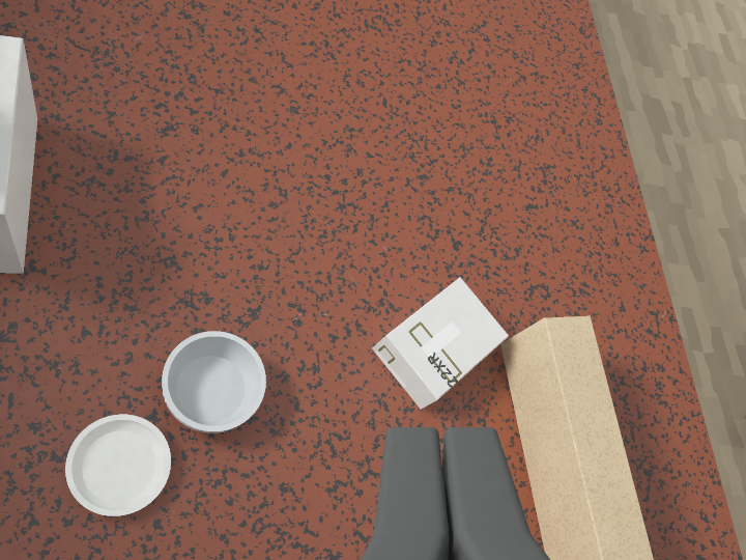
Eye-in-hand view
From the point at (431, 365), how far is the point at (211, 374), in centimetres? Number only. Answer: 13.3
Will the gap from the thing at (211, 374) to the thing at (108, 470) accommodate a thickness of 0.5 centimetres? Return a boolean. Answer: true
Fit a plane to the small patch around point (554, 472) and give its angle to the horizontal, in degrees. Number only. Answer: 90
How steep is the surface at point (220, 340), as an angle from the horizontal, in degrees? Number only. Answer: 79
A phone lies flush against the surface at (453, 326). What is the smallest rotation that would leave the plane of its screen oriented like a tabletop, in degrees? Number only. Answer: 0
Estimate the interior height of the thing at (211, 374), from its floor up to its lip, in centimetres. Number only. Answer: 2.0
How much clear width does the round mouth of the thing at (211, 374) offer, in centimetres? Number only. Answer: 5.1
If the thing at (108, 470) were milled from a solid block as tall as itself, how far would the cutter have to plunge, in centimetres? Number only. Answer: 0.7
